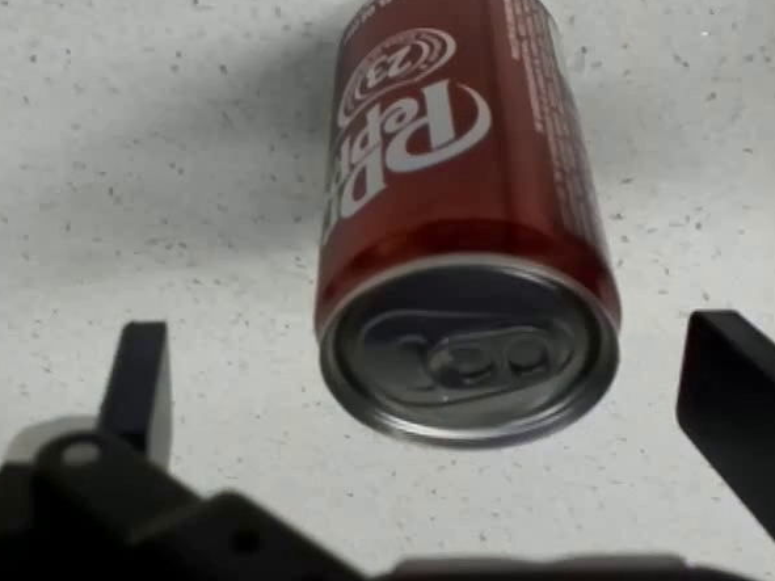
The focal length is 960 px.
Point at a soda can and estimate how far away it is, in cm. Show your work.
Location: (467, 176)
Endpoints: (325, 207), (596, 207)
Apparent span = 596 - 325 = 271 px
True span ≈ 5.1 cm
Depth = focal length × true span / apparent span = 960 × 5.1 / 271 = 18.1 cm
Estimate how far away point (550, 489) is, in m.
0.377
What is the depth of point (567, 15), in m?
0.239
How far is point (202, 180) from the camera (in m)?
0.290
